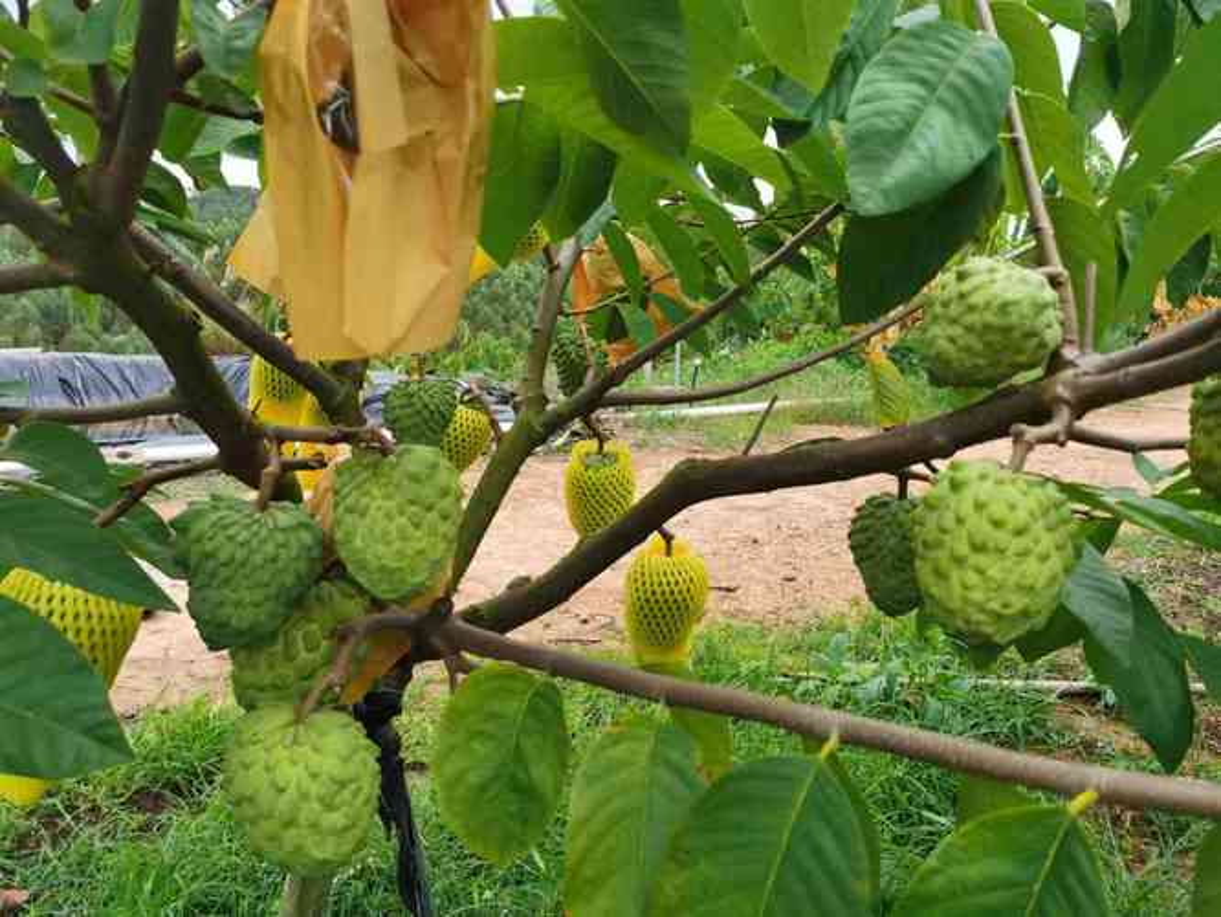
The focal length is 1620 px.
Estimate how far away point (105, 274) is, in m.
0.79
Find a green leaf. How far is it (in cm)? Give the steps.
Pixel: (501, 760)
Endpoints: (494, 862), (508, 666)
Apparent size = sqrt((508 - 494)**2 + (862 - 666)**2) = 196 px
Actual size ~ 10.5 cm
Depth = focal length * actual size / apparent size = 1620 * 10.5 / 196 = 86.8 cm
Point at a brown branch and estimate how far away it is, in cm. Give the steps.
Pixel: (752, 382)
Endpoints: (602, 404), (921, 305)
Apparent size = sqrt((921 - 602)**2 + (404 - 305)**2) = 334 px
Actual size ~ 26.3 cm
Depth = focal length * actual size / apparent size = 1620 * 26.3 / 334 = 127.6 cm
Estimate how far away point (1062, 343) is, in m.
0.80
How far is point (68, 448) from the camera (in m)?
0.83
